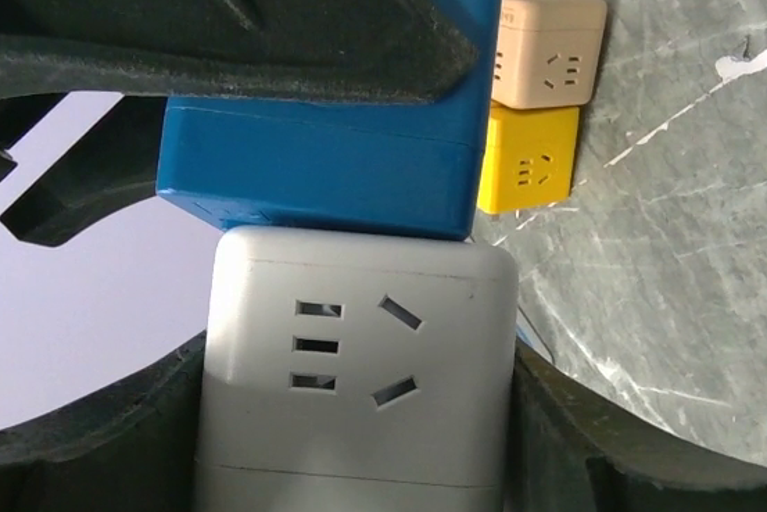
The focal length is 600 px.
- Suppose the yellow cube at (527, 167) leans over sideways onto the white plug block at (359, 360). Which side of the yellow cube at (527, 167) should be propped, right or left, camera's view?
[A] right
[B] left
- B
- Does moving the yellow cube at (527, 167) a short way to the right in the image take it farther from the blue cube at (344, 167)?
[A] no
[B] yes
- B
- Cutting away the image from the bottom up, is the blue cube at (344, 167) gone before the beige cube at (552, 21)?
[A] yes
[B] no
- A
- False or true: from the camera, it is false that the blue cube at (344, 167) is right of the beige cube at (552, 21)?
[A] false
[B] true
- B
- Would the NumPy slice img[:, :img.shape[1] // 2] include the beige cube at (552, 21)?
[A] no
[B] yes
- A
